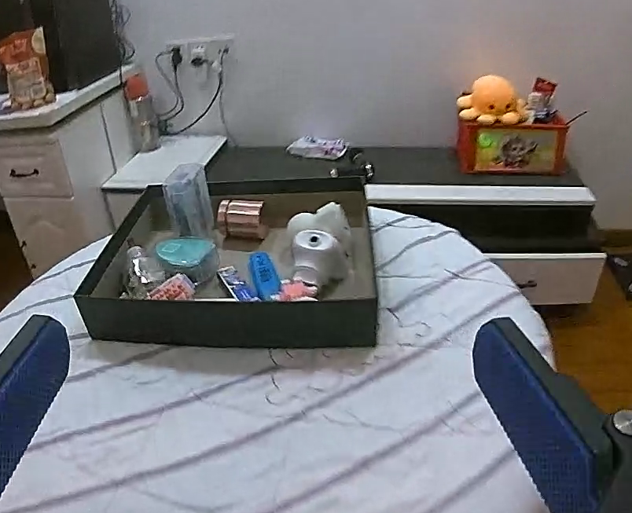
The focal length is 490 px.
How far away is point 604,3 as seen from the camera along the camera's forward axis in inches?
47.74

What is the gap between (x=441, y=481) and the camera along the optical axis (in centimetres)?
30.4

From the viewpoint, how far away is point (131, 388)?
38.6 cm

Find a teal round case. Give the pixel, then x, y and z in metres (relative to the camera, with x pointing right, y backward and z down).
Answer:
(185, 256), at (-0.135, -0.493, 0.002)

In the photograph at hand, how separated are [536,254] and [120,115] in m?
1.36

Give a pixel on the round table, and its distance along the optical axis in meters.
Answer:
(245, 472), 0.321 meters

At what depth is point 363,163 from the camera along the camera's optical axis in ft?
4.63

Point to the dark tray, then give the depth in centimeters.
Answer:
(229, 327), 41.7 centimeters

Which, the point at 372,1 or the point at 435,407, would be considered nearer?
the point at 435,407

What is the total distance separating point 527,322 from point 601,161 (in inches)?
55.60

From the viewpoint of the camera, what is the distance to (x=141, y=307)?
409 mm

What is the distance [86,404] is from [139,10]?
147.9 centimetres

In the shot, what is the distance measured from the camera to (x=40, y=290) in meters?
0.50

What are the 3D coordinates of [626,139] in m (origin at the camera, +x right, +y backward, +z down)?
(1.130, -1.448, -0.368)

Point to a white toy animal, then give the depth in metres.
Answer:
(324,244), 0.469 metres

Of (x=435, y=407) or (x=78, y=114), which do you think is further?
(x=78, y=114)

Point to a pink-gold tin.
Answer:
(240, 214)

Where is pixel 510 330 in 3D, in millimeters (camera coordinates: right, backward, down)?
(46, -109, 19)

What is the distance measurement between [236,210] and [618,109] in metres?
1.49

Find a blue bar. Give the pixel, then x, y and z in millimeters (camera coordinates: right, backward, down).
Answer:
[263, 273], at (-53, -495, 18)

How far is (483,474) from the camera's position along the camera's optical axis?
0.997ft

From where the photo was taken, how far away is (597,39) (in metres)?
1.28

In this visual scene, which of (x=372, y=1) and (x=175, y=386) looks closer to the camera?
(x=175, y=386)
